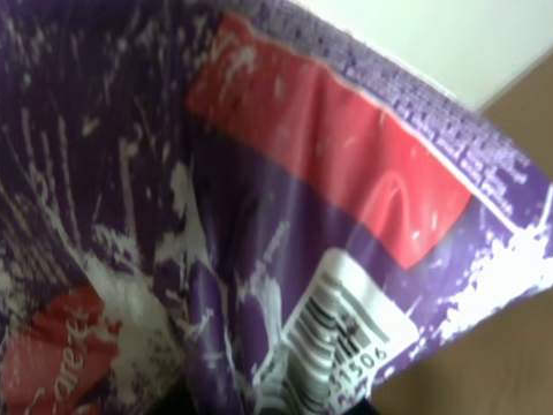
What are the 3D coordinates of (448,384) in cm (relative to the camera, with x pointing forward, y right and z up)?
(56.6, 25.5, -26.3)

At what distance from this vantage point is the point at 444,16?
55.8 cm

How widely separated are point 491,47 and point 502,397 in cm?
58.7

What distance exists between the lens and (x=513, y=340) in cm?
65.9

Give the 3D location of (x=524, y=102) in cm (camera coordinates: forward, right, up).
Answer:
(83.4, 53.5, 22.8)

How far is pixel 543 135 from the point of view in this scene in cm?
80.1

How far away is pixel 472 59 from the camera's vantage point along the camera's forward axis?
2.266 ft

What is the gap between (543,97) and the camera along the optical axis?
0.808 m

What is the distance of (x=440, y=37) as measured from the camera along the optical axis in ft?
1.949

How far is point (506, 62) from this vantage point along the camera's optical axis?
2.462ft

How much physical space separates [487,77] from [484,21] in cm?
19.5

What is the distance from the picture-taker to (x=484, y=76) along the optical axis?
0.763 m

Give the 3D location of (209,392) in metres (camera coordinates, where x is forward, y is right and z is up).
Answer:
(0.060, -0.011, -0.030)

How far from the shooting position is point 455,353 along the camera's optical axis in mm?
603
